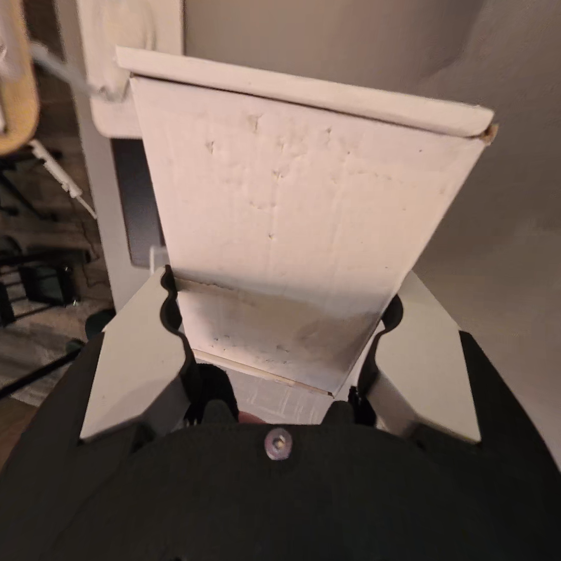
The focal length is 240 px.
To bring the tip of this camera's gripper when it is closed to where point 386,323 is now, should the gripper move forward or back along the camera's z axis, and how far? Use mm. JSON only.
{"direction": "back", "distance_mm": 49}

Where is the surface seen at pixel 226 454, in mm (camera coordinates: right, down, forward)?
(-11, 35, 48)

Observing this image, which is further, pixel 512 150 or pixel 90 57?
pixel 90 57

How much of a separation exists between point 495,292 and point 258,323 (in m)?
0.311

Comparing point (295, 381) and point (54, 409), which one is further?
point (295, 381)

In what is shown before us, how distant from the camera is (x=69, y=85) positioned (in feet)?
3.906

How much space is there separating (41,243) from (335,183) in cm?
227.3

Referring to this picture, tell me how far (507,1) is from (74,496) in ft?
1.372

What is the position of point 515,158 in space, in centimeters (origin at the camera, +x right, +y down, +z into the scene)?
(24.2, -12.5, 24.2)

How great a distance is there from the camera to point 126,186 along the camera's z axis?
1.288 ft

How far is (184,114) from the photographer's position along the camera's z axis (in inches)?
2.81

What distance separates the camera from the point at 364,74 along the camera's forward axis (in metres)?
0.259

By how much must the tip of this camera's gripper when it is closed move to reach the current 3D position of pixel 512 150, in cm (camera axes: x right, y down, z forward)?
(23.7, -11.8, 8.9)

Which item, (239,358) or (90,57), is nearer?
(239,358)

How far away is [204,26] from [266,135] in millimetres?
362

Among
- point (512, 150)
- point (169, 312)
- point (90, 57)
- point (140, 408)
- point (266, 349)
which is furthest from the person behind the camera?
point (90, 57)

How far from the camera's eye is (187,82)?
6.6 centimetres

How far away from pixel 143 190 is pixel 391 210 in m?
0.425

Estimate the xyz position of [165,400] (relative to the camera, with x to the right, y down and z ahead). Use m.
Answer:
(-0.031, 0.032, 0.062)

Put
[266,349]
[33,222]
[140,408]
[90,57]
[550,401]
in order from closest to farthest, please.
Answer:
[140,408], [266,349], [550,401], [90,57], [33,222]

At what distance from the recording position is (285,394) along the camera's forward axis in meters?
0.396

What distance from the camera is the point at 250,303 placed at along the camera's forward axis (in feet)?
0.379

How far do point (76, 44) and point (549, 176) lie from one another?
2.066ft

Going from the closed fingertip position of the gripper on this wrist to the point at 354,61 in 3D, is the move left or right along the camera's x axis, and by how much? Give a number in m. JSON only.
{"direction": "right", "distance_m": 0.081}

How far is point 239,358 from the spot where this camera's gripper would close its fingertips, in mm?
70

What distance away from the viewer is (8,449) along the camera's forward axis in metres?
2.056

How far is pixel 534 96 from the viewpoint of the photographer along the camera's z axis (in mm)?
225
